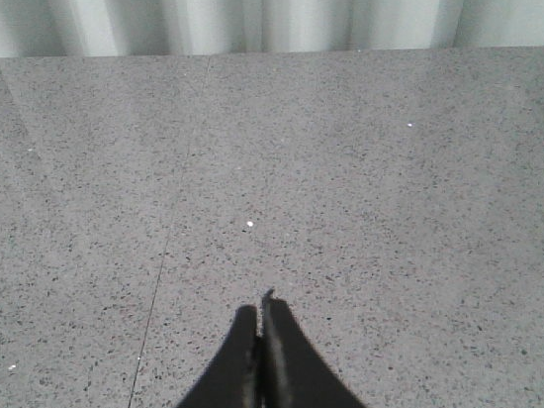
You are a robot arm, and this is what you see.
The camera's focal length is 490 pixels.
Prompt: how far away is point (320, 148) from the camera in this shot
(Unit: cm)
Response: 46.4 centimetres

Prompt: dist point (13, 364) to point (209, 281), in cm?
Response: 13.3 centimetres

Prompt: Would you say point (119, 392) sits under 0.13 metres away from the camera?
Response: no

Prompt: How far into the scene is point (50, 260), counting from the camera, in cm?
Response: 36.2 centimetres

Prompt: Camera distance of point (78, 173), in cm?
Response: 43.8 centimetres

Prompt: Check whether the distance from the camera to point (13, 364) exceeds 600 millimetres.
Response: no

